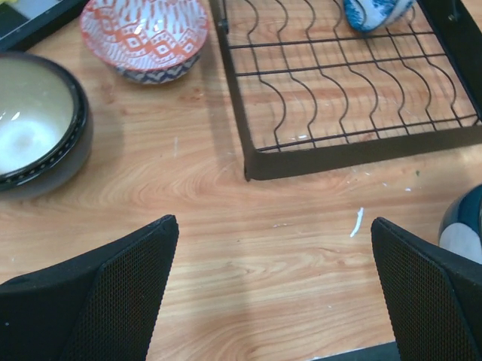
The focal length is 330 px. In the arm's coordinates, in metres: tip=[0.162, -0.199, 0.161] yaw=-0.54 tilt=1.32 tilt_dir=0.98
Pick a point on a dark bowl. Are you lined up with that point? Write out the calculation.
Dark bowl: at (20, 122)
Spot straight below the gripper: (242, 278)
Error right in the image ≈ -0.203 m
Error up in the image ≈ 0.117 m
Image right, in the arm's axes = (cos(yaw), sin(yaw)) = (cos(-0.54), sin(-0.54)) = (0.858, -0.514)
Image up, in the arm's axes = (-sin(yaw), cos(yaw)) = (0.514, 0.858)
Move = error right * image right + error up * image up = -0.203 * (0.858, -0.514) + 0.117 * (0.514, 0.858) = (-0.114, 0.205) m
Target = tip + move = (0.162, -0.199) + (-0.114, 0.205) = (0.048, 0.006) m
Distance to move = sqrt((-0.114)^2 + 0.205^2) = 0.235 m
Lined up (within 0.02 m)? 0.235 >= 0.02, so no
